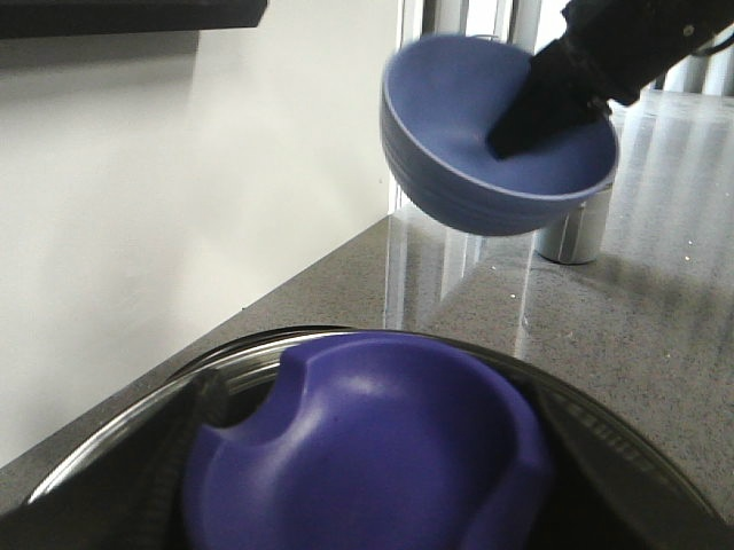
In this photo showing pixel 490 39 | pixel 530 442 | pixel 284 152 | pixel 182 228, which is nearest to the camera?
pixel 530 442

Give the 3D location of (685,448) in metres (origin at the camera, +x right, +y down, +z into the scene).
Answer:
(0.256, 0.159, 0.461)

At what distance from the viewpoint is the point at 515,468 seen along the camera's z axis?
8.7 cm

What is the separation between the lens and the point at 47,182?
1.303 feet

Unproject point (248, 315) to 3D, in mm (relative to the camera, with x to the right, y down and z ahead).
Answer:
(-130, 69, 614)

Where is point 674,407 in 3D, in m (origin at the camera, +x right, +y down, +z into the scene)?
(0.272, 0.138, 0.506)

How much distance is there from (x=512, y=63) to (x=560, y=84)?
38 millimetres

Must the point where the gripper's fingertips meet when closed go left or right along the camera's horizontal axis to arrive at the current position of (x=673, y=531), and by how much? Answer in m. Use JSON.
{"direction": "right", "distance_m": 0.035}

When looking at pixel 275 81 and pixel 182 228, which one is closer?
pixel 182 228

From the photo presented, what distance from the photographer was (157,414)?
0.298 ft

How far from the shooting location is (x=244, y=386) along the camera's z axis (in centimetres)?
17.2

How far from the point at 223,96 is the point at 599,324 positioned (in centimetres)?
46.1

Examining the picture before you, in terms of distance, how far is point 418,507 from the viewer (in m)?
0.085

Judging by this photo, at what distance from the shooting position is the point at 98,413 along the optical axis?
0.472m

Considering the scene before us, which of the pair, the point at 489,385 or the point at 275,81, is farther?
the point at 275,81

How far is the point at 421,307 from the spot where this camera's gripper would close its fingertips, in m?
0.535

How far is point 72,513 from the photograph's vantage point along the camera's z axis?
0.065 m

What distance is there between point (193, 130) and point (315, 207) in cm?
23.3

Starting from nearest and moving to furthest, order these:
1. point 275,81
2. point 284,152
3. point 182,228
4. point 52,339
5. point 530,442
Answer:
point 530,442
point 52,339
point 182,228
point 275,81
point 284,152

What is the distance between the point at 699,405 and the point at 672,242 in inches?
15.27

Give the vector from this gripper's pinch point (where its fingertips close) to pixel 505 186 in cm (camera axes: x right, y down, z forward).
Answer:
(9.5, -7.8, 27.4)

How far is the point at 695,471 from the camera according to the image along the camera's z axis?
0.440 m

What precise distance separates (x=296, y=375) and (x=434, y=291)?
59.3 cm

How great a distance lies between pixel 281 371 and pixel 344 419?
1.4 centimetres

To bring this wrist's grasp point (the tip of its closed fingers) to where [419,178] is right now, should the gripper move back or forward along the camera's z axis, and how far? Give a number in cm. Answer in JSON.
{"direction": "forward", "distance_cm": 21.3}

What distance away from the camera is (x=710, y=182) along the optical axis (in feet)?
3.589
